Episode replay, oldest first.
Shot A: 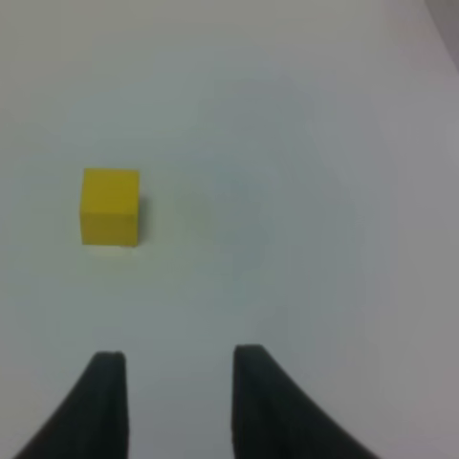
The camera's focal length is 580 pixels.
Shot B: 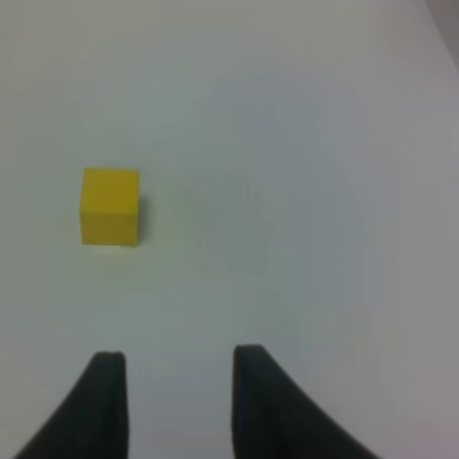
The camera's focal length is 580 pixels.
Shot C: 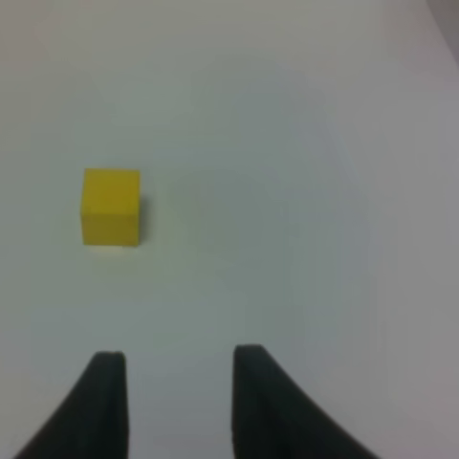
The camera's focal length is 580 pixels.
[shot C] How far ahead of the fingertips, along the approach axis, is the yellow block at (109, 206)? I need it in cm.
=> The yellow block at (109, 206): 27.1cm.
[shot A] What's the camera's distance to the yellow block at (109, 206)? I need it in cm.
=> Its depth is about 39.4cm.
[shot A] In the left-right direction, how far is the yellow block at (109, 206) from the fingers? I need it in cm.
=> For the yellow block at (109, 206): 2.5cm left.
